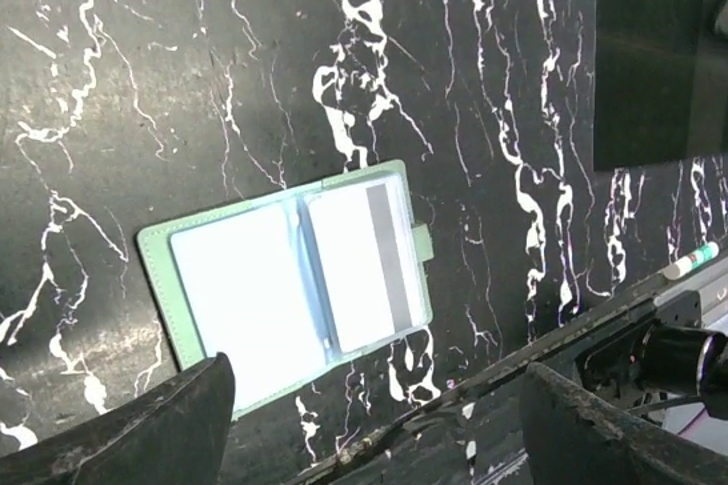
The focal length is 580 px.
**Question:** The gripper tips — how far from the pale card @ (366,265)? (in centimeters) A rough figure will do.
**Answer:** 18

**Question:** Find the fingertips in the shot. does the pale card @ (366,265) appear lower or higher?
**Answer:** higher

